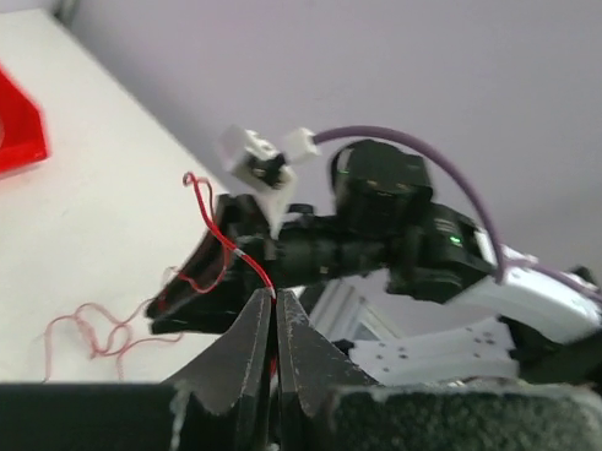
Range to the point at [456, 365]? 58 centimetres
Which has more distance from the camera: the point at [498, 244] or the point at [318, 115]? The point at [318, 115]
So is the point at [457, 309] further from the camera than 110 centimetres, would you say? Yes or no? No
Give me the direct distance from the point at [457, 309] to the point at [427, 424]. 91 centimetres
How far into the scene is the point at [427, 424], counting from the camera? 3 centimetres
